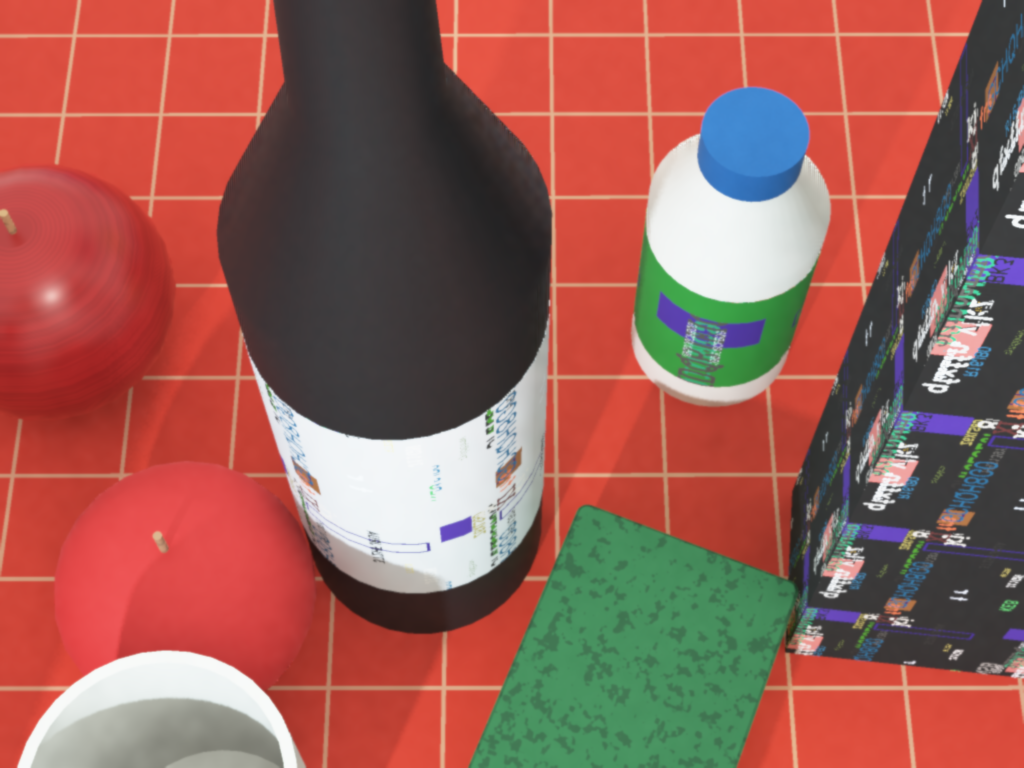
Q1. the depth at the bottle at (729,251)?
A1. The camera is 0.484 m from the bottle at (729,251).

Q2. the depth at the point at (891,605)?
A2. The camera is 0.478 m from the point at (891,605).

Q3. the depth at the point at (545,694)?
A3. The camera is 0.484 m from the point at (545,694).

